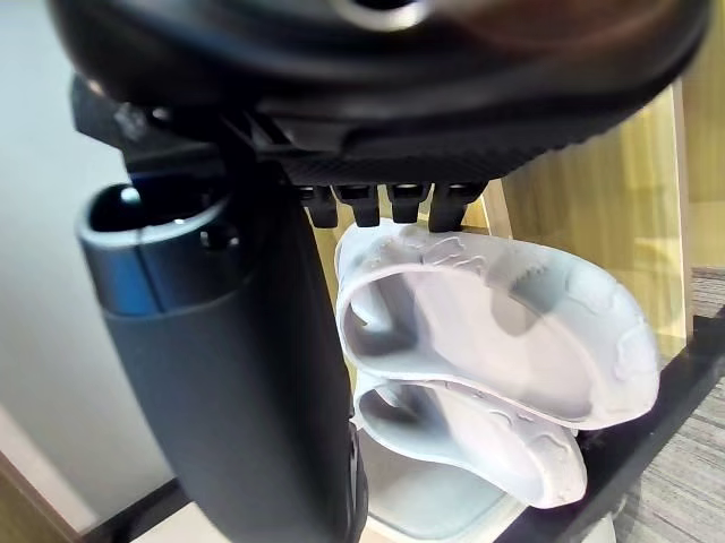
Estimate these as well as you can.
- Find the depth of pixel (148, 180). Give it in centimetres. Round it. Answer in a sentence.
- Seen from the camera, pixel (148, 180) lies at a depth of 5 centimeters.
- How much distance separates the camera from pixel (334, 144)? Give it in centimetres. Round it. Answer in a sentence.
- Pixel (334, 144) lies at roughly 6 centimeters from the camera.
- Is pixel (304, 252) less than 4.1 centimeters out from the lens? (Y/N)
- N.
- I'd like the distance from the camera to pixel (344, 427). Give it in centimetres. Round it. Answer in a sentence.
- The camera's distance to pixel (344, 427) comes out to 8 centimeters.
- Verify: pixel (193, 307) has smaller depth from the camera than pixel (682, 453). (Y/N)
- Y.
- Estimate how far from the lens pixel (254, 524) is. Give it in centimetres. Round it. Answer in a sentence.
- Pixel (254, 524) has a depth from the camera of 7 centimeters.
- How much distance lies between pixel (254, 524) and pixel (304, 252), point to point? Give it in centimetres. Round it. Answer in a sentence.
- The distance from pixel (254, 524) to pixel (304, 252) is 5 centimeters.
